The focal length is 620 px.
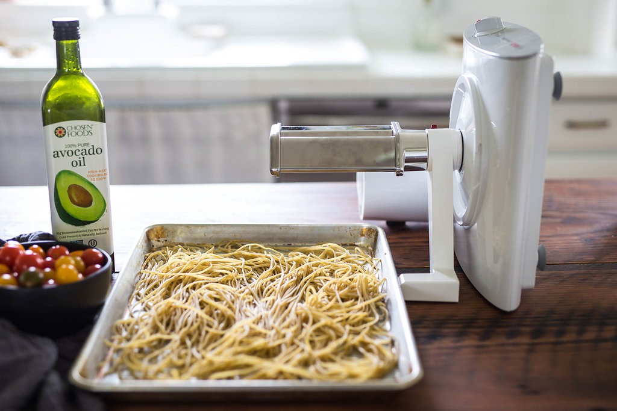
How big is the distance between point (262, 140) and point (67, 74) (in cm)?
122

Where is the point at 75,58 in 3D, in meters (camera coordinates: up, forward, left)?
(0.20, 0.84, 0.32)

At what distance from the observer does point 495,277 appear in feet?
2.74

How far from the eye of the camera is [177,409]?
2.05 feet

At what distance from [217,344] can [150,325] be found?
9cm

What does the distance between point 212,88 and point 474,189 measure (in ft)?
4.22

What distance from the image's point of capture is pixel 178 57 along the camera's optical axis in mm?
2396

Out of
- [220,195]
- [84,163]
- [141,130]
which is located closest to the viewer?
[84,163]

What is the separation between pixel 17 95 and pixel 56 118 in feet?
4.17

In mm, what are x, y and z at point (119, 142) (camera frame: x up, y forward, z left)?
(206, 2023, 621)

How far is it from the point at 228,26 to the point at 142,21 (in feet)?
1.15

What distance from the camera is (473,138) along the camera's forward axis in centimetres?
85

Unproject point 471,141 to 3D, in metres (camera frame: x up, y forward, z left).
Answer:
(0.09, 0.87, -0.23)

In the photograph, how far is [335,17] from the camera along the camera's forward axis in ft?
8.39

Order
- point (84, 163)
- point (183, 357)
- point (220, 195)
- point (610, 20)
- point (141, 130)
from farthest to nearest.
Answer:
point (610, 20), point (141, 130), point (220, 195), point (84, 163), point (183, 357)

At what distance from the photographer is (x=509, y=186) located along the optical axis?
800 mm

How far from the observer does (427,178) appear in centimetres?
103

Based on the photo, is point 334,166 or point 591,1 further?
point 591,1

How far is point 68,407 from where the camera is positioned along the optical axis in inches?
24.2

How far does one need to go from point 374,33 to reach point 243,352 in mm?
2154

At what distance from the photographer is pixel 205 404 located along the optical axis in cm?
63

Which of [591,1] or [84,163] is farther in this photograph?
[591,1]

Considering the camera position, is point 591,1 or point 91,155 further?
point 591,1
